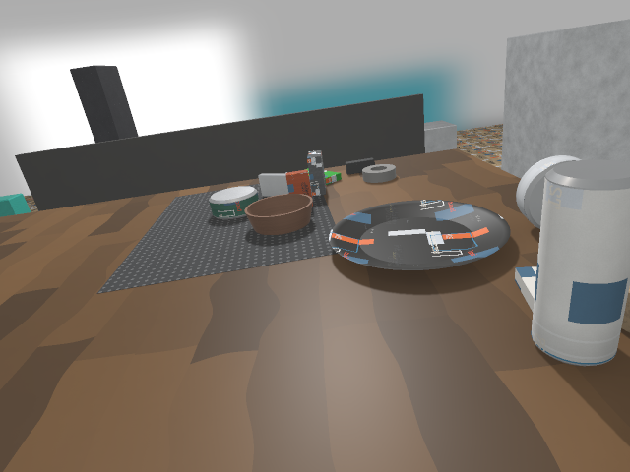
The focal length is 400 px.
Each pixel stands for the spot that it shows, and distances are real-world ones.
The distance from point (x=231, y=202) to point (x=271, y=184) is 5 inches.
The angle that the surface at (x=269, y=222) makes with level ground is 77°.
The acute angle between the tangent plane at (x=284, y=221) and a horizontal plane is 75°.
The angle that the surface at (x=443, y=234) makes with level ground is 0°.
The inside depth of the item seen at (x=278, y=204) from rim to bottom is 1 inch.
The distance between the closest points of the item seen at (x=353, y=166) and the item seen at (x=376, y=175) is 1 inch.
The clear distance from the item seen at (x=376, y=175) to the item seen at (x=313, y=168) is 3 inches.
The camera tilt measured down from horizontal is 23°.
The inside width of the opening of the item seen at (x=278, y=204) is 4 inches.
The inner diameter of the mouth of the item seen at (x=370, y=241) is 8 inches.
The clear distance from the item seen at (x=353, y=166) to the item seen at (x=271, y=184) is 6 inches.
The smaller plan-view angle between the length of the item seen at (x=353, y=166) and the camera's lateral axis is 5°.
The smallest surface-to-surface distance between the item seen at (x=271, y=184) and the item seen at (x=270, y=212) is 3 inches.
